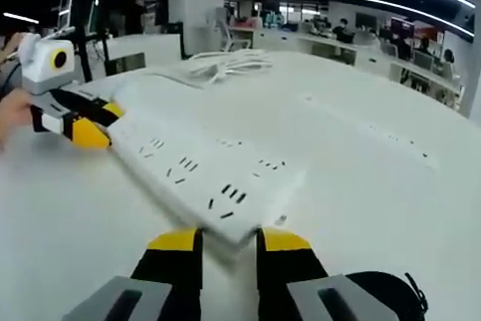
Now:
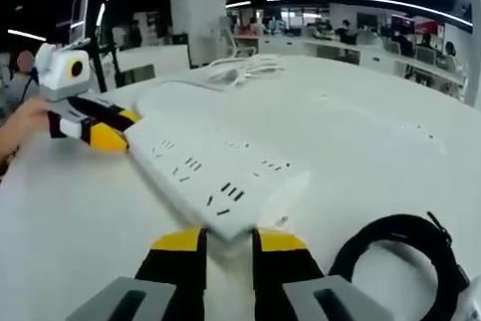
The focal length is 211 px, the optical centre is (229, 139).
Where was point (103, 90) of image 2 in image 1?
[88, 80]
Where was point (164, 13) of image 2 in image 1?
[163, 1]
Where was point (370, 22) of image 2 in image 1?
[369, 23]
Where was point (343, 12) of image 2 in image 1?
[342, 11]
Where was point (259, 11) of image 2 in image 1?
[257, 4]
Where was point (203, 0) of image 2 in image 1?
out of view
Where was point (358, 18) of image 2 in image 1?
[356, 18]
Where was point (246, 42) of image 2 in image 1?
[241, 34]
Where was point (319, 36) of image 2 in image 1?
[315, 33]
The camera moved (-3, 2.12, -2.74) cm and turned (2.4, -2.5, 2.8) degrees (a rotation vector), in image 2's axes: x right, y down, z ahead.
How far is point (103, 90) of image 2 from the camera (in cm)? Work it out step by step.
In image 1: (88, 80)
Lens distortion: too large to triangulate
Depth ≈ 83.4 cm
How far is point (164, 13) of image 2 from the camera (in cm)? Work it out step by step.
In image 1: (163, 1)
Lens distortion: too large to triangulate
Depth ≈ 450.2 cm
